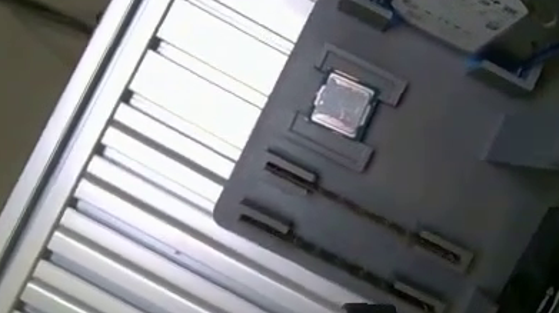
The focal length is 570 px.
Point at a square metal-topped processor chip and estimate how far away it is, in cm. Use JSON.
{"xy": [345, 100], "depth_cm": 35.5}
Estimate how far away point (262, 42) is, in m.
0.371
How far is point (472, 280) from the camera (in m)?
0.372
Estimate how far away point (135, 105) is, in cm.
37.6
